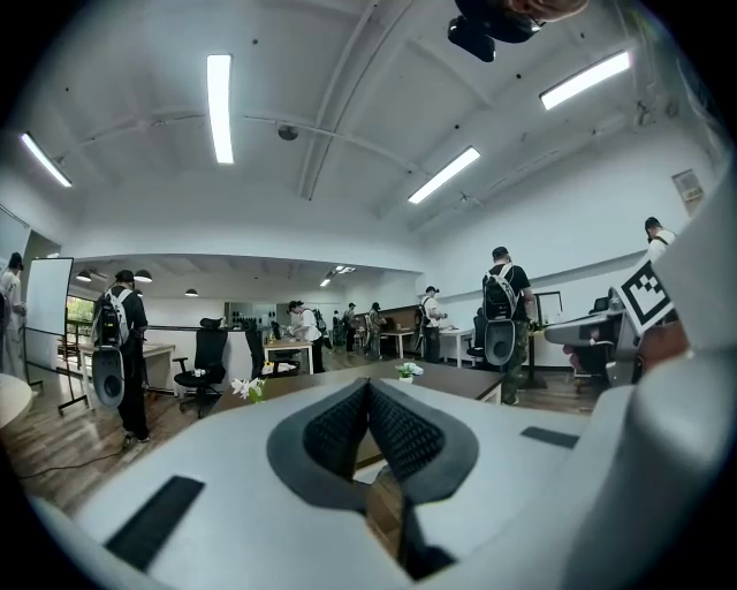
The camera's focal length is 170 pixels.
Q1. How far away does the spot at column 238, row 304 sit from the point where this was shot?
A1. 503.6 cm

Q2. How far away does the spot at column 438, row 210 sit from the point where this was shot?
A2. 324.3 cm

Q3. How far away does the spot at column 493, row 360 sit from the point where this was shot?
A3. 142.6 cm

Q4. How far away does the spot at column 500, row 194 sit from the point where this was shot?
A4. 239.9 cm

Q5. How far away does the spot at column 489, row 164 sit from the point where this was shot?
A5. 201.9 cm

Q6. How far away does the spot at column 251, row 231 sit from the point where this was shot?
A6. 245.2 cm

